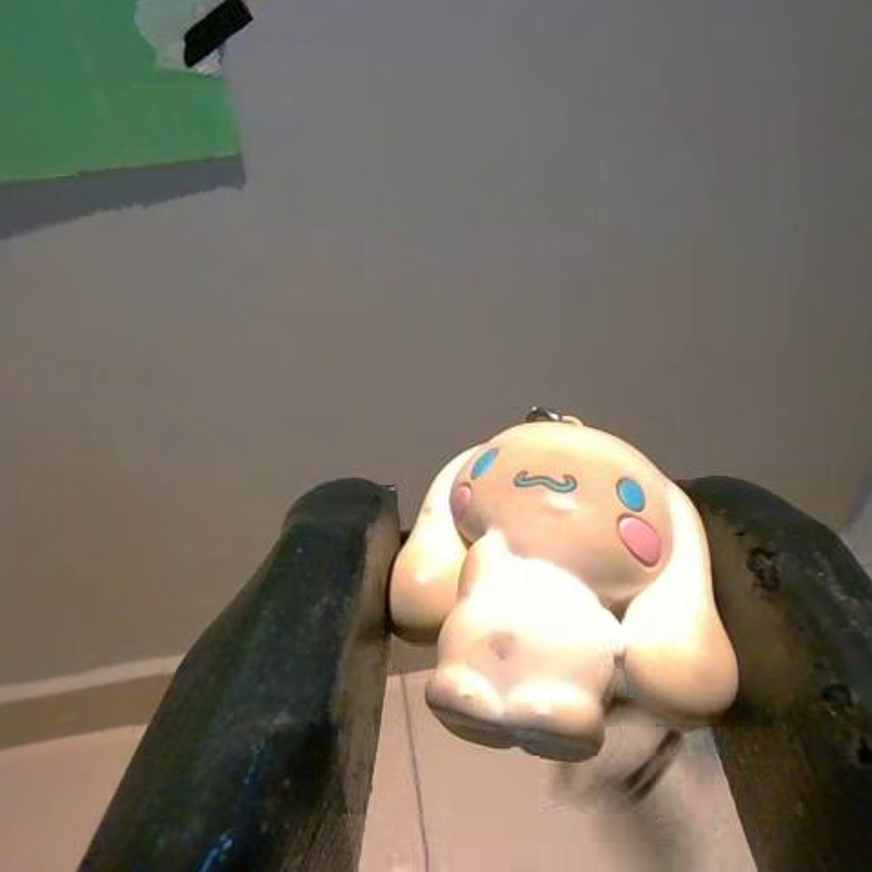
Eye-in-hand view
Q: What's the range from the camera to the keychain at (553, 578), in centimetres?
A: Approximately 7.7cm
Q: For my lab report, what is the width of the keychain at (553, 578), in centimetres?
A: Approximately 3.8cm
